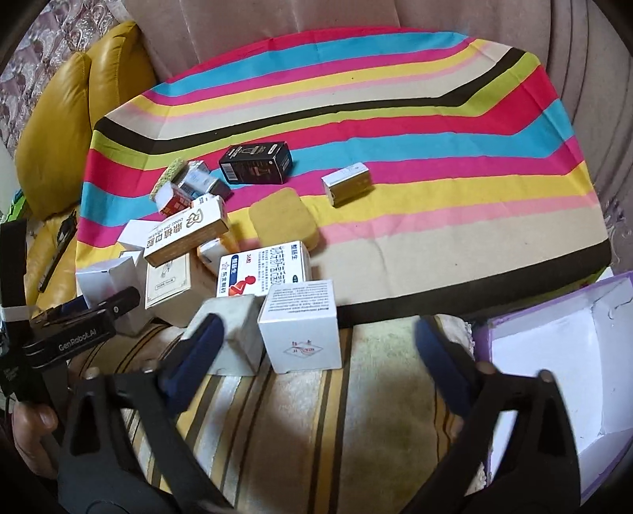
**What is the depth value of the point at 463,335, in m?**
About 0.149 m.

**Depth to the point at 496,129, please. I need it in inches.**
11.8 in.

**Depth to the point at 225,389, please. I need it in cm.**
Roughly 12.2 cm.

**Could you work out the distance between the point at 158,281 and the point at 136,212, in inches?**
Straight line: 10.2 in.

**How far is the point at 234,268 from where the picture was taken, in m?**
Depth: 0.174 m.

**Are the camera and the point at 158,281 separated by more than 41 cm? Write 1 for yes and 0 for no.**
0

